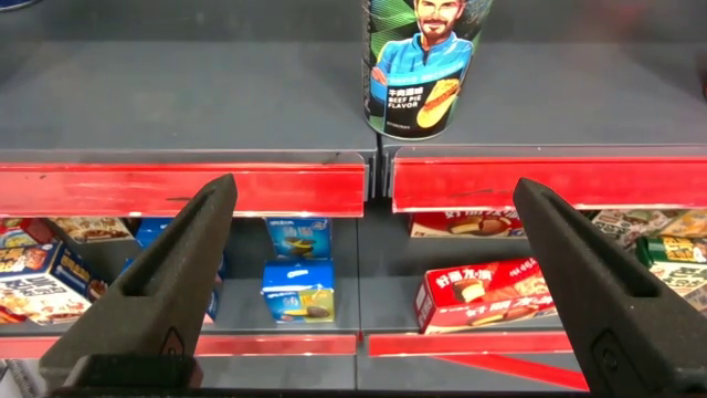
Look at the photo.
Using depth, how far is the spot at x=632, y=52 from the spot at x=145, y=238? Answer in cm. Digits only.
62.6
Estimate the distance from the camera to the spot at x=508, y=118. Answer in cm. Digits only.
27.6
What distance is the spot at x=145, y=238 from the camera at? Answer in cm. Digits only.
53.0
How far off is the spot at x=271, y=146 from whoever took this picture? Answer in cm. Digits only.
25.4
